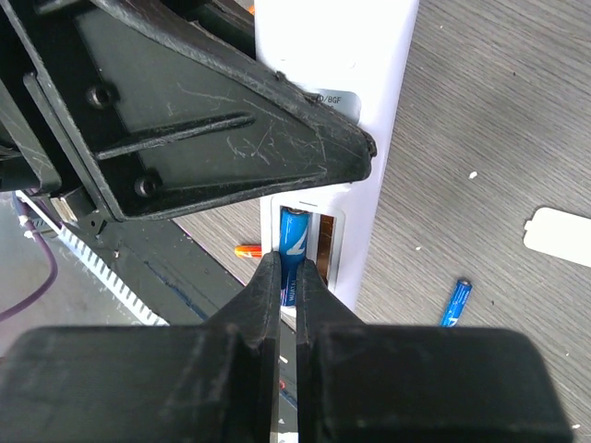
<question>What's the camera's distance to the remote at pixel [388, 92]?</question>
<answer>about 10.0 centimeters</answer>
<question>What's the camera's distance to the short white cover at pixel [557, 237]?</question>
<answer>about 22.1 centimeters</answer>
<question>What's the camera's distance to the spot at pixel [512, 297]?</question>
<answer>about 24.1 centimeters</answer>
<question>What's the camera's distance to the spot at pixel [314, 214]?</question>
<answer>about 13.3 centimeters</answer>
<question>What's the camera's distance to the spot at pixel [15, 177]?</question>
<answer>about 33.9 centimeters</answer>
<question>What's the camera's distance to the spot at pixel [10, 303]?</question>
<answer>about 49.1 centimeters</answer>
